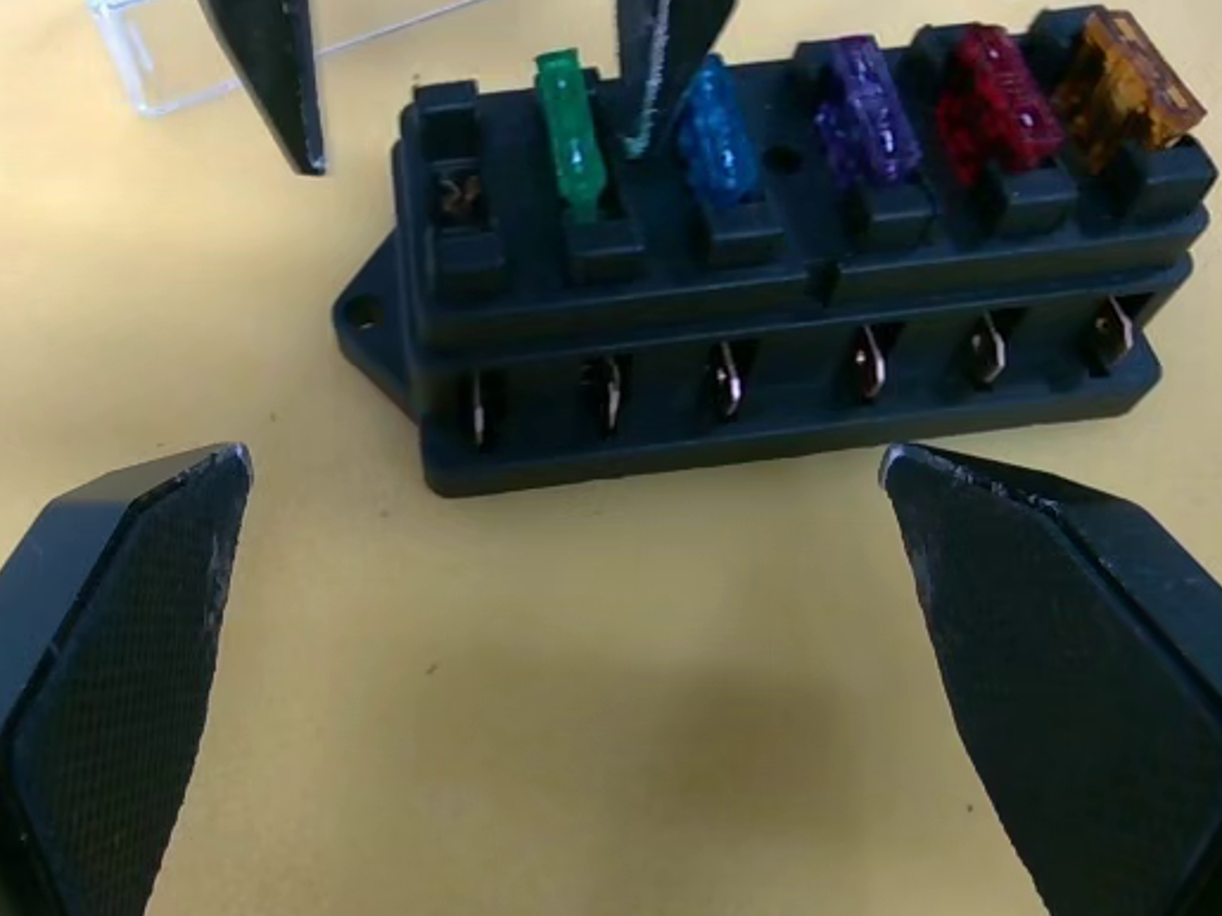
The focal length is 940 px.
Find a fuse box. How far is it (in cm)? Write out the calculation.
Location: (876, 247)
Endpoints: (343, 295), (1208, 188)
Apparent size = sqrt((1208 - 343)^2 + (295 - 188)^2) = 872 px
Real size: about 10.9 cm
Distance = focal length * real size / apparent size = 940 * 10.9 / 872 = 11.8 cm
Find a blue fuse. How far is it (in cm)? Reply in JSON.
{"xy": [720, 155], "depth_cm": 11.0}
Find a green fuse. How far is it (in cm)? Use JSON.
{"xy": [561, 81], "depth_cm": 11.7}
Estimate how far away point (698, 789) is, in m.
0.106
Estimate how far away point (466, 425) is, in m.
0.119
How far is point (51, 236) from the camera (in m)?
0.152
